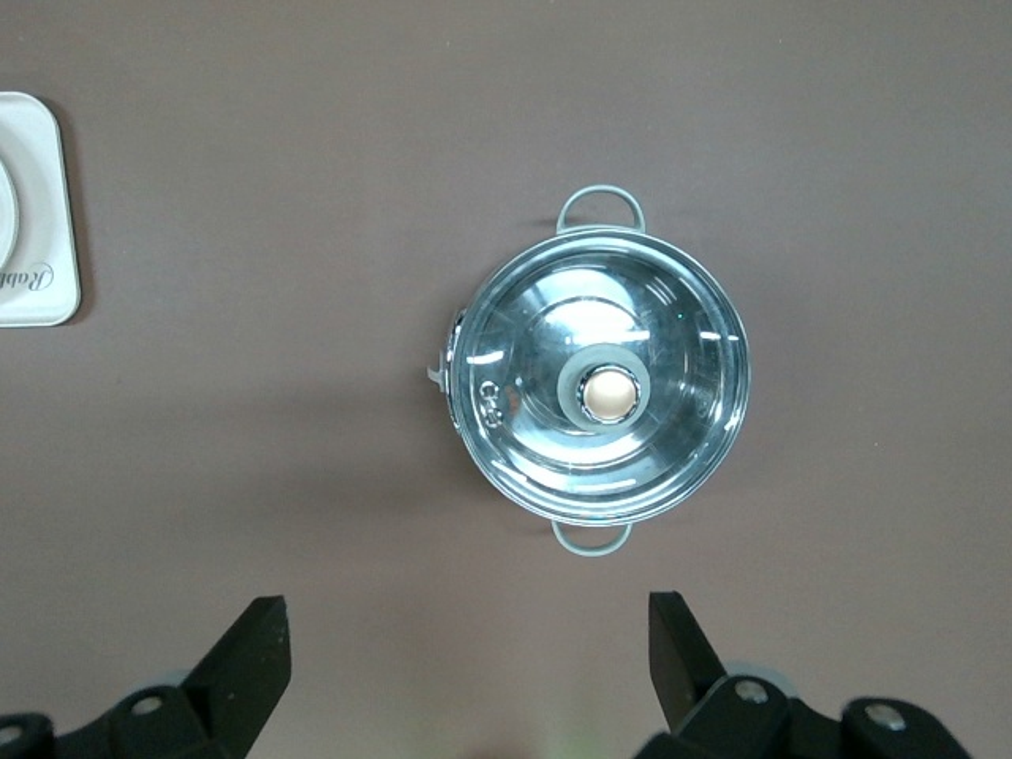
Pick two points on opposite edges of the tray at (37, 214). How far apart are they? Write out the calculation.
Physical size ≈ 21.5 cm
Opposite edges: (41, 101), (41, 326)
Size in the image = 326 - 101 = 225 px
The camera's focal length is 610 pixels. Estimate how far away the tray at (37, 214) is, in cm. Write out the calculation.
Depth = focal length · physical size / size in the image = 610 · 21.5 / 225 = 58.3 cm
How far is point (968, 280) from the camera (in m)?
0.606
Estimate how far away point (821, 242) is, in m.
0.601
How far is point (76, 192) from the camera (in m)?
0.596
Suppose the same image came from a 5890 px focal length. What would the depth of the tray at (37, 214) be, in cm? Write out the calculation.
Depth = focal length · physical size / size in the image = 5890 · 21.5 / 225 = 562.8 cm
